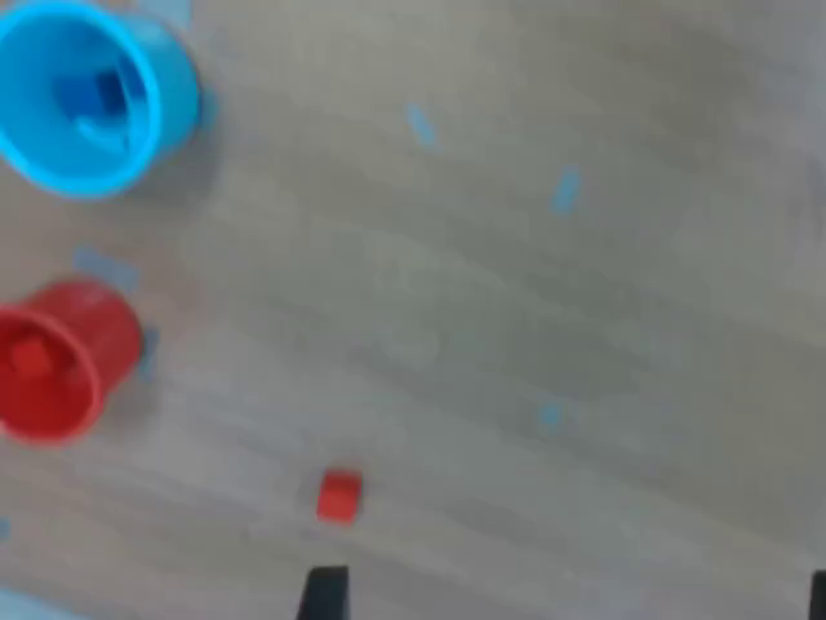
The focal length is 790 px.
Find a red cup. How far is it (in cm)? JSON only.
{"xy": [72, 336], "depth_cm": 45.6}
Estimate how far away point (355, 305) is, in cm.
50.4
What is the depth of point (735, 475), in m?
0.517
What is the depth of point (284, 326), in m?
0.517
